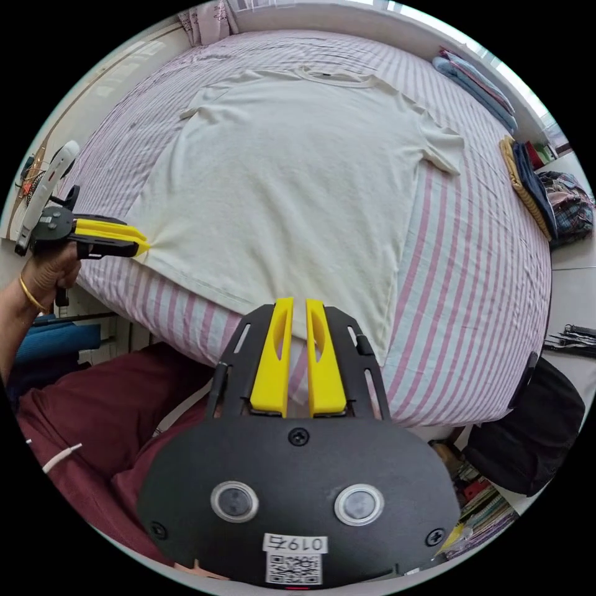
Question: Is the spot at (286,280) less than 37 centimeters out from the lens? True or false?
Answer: true

